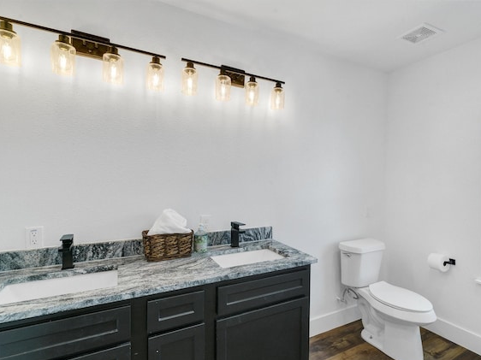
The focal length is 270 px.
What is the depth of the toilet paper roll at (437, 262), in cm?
242.6
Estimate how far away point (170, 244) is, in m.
1.671
